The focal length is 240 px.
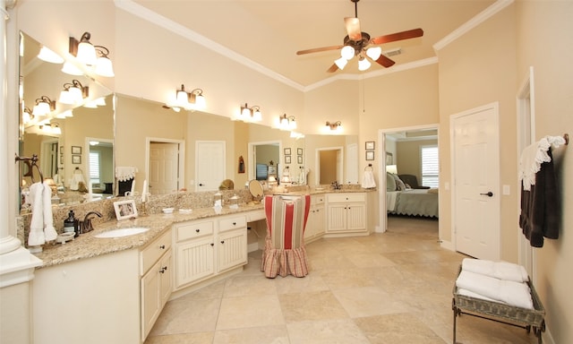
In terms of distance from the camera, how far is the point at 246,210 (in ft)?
10.00

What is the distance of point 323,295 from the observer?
2523 mm

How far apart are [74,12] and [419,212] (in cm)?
704

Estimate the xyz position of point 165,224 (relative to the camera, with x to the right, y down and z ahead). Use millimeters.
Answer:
(-1103, 476, 2205)

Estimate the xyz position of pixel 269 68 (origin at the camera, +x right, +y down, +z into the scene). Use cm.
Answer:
(-31, -186, 436)

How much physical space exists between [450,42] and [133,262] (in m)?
4.94

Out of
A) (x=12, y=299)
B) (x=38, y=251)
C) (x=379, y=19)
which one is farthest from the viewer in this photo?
(x=379, y=19)

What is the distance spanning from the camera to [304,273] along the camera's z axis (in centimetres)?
295

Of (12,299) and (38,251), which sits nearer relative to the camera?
(12,299)

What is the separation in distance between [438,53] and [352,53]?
2330 millimetres

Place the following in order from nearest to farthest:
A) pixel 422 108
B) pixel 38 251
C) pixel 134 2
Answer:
1. pixel 38 251
2. pixel 134 2
3. pixel 422 108

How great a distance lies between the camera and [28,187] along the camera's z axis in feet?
5.07

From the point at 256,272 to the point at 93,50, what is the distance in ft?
9.21

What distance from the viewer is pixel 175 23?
117 inches

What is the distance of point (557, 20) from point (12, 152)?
3466 mm

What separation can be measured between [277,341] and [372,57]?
3005mm

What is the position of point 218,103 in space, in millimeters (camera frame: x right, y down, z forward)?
(-984, -997, 3531)

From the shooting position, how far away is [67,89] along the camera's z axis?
1.90 metres

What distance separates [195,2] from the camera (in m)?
2.72

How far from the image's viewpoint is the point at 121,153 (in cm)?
253

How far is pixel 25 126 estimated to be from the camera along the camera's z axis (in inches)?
60.7

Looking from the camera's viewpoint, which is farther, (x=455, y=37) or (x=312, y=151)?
(x=312, y=151)
